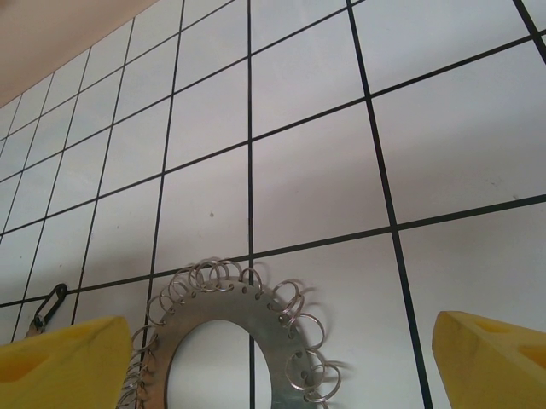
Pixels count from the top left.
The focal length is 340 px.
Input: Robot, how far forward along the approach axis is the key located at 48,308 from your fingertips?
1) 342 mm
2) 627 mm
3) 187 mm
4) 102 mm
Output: 3)
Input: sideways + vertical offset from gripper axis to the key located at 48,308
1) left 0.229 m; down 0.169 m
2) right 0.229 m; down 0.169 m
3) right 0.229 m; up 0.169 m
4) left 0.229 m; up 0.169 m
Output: 1)
